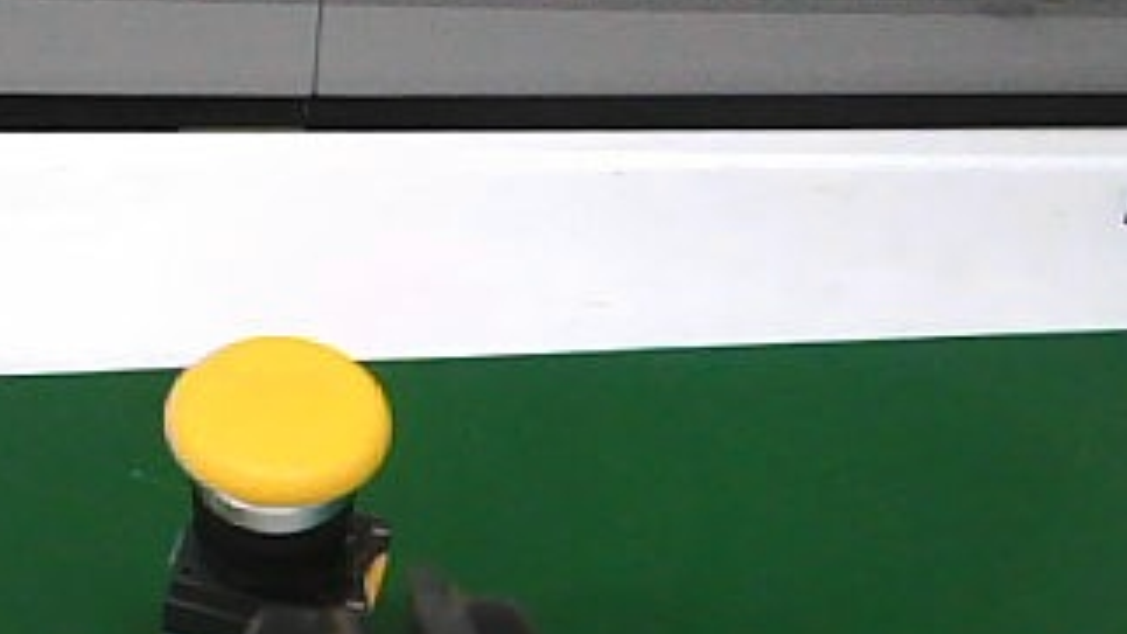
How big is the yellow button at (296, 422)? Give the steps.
True size ≈ 3.8 cm
Edges: (166, 422), (390, 422)
Size in the image = 390 - 166 = 224 px
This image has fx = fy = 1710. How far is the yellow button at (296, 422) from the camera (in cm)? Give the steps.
Distance = focal length * true size / size in the image = 1710 * 3.8 / 224 = 29.0 cm
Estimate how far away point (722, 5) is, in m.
0.572
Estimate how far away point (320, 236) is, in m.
0.543
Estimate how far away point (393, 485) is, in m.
0.377
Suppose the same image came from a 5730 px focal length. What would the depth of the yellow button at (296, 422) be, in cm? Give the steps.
Distance = focal length * true size / size in the image = 5730 * 3.8 / 224 = 97.2 cm
